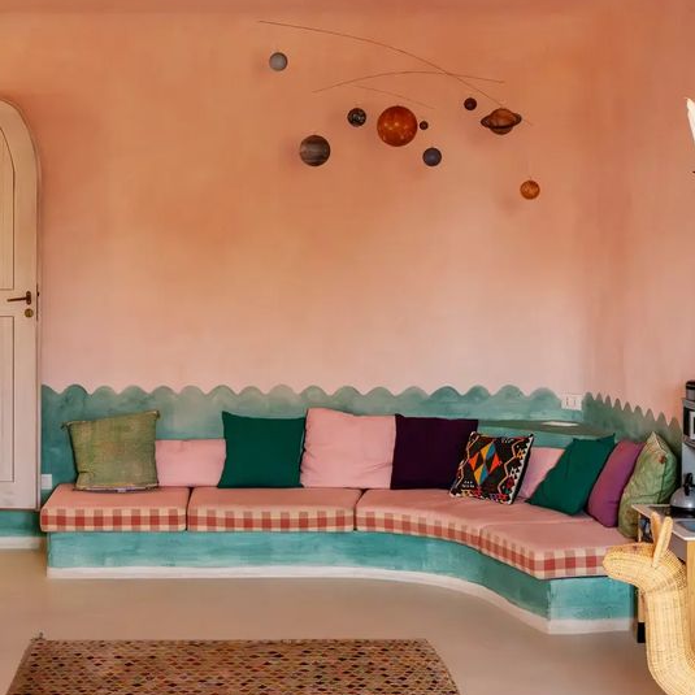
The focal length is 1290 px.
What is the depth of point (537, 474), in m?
6.86
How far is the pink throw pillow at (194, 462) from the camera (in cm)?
734.0
